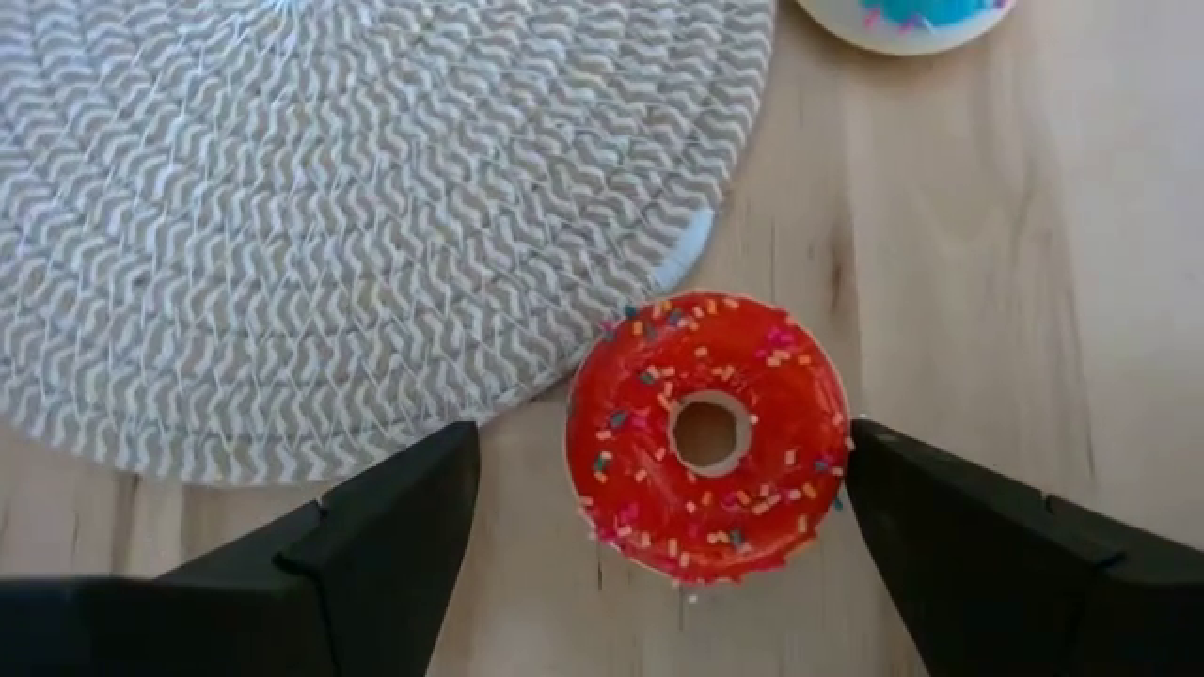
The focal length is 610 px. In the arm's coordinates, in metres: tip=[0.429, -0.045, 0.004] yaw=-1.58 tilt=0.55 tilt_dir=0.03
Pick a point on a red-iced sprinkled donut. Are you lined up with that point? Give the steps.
Red-iced sprinkled donut: at (710, 437)
Spot straight below the gripper: (672, 445)
Offset right in the picture ≈ 0.008 m
Offset up in the picture ≈ 0.002 m
Picture right, in the arm's axes = (cos(yaw), sin(yaw)) = (cos(-1.58), sin(-1.58)) = (-0.009, -1.000)
Picture up, in the arm's axes = (-sin(yaw), cos(yaw)) = (1.000, -0.009)
Move = offset right * picture right + offset up * picture up = 0.008 * (-0.009, -1.000) + 0.002 * (1.000, -0.009) = (0.002, -0.008) m
Goal = tip + move = (0.429, -0.045) + (0.002, -0.008) = (0.431, -0.053) m
Length of the move = sqrt(0.002^2 + (-0.008)^2) = 0.008 m
Lined up (within 0.02 m)? 0.008 < 0.02, so yes
